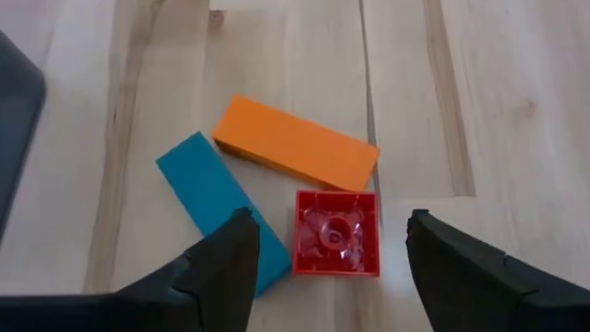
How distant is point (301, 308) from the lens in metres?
0.144

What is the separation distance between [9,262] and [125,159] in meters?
0.066

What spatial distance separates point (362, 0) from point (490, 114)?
0.094 m

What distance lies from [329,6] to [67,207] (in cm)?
16.9

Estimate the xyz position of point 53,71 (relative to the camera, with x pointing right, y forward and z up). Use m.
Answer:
(-0.132, 0.190, 0.052)

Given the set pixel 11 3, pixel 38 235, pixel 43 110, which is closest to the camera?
pixel 38 235

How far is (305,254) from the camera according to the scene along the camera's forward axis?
13.3 centimetres

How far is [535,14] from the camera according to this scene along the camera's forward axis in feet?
0.610

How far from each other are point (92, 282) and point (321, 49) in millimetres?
156

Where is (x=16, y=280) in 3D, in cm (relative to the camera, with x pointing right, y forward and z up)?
(-12.2, 15.4, -5.0)

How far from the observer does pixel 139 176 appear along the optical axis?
16.7cm

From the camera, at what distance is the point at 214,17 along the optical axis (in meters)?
0.196

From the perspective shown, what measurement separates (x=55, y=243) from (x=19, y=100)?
0.233 ft

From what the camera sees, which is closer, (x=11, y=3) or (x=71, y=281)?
(x=71, y=281)

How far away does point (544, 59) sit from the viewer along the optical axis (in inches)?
6.94

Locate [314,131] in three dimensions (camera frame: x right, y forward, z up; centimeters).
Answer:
(0.9, 15.5, 1.6)

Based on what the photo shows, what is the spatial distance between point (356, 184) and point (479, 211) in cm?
5.9

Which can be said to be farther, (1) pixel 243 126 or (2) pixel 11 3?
(2) pixel 11 3

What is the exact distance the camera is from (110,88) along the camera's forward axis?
18.4 cm

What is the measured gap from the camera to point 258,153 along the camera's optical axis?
153 millimetres

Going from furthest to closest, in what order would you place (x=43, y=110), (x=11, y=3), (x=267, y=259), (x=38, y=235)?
(x=11, y=3)
(x=43, y=110)
(x=38, y=235)
(x=267, y=259)

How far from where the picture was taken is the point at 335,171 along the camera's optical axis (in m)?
0.147

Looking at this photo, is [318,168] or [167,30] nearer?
[318,168]
